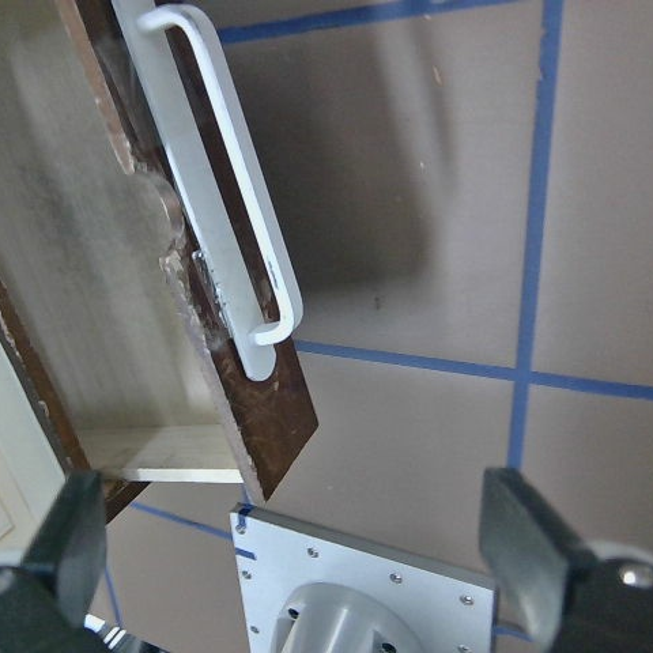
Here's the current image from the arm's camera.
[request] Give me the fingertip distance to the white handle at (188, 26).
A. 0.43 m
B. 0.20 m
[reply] B
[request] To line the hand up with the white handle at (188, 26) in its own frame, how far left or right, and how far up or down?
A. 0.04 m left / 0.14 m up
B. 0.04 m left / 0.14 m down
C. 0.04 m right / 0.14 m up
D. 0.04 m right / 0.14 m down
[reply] A
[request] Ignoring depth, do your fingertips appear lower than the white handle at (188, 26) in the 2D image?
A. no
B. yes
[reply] B
